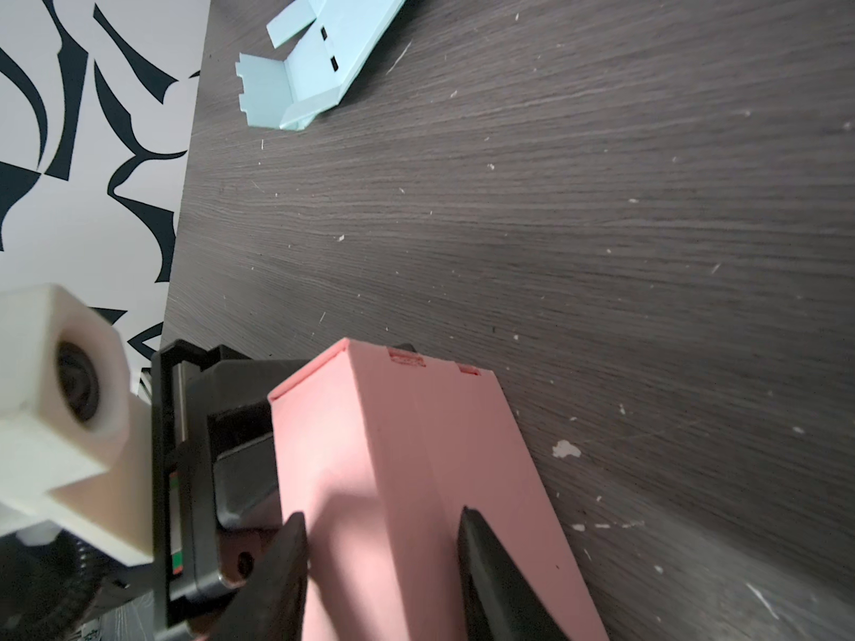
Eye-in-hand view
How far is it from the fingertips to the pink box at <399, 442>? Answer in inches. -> 0.8
